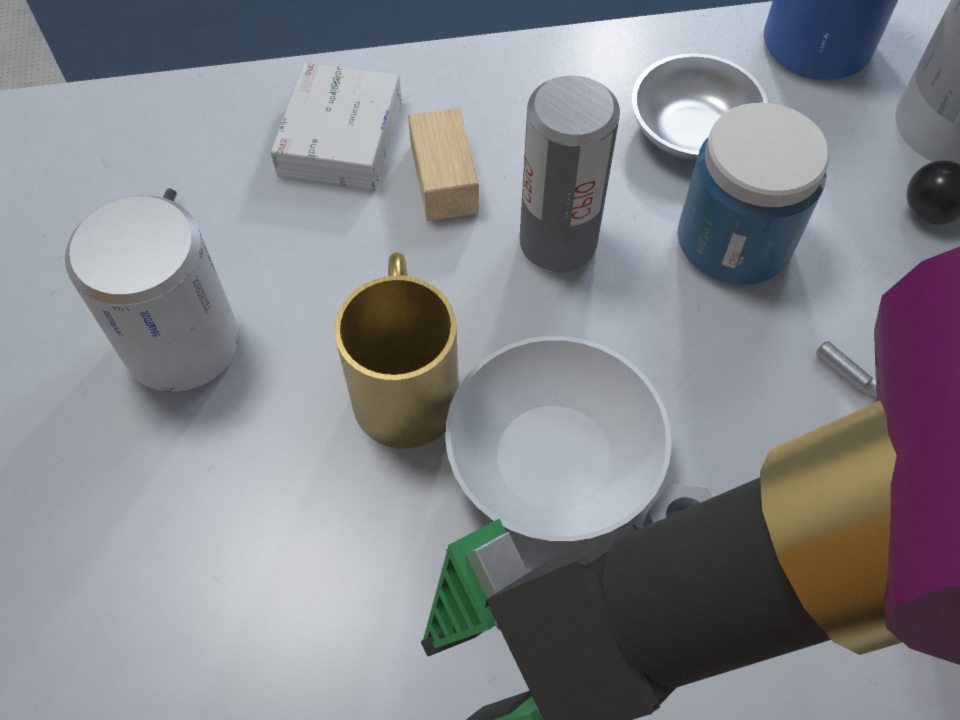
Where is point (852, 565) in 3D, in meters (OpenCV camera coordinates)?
(0.102, 0.057, 0.275)

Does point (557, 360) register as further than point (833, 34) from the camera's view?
No

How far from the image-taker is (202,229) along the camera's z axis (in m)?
0.691

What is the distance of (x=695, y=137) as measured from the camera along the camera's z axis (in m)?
0.726

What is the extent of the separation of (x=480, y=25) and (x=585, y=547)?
3.200ft

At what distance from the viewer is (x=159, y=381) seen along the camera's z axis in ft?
2.009

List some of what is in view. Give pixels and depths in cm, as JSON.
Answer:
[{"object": "block", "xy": [444, 164], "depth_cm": 67.7}, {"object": "jar", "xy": [753, 192], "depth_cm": 58.7}]

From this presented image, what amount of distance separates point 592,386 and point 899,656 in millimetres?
227

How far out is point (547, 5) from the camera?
121.2cm

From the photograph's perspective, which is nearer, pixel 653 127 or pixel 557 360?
pixel 557 360

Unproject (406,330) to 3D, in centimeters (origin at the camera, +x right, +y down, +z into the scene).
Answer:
(-4.5, -1.8, 61.2)

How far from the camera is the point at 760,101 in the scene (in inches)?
28.17

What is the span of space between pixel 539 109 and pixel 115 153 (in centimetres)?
33.7

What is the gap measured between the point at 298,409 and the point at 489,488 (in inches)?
5.22

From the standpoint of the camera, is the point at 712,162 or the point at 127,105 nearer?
the point at 712,162

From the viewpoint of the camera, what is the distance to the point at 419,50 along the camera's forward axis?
2.542ft

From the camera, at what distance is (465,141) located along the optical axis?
0.687m

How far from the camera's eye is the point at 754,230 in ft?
2.003
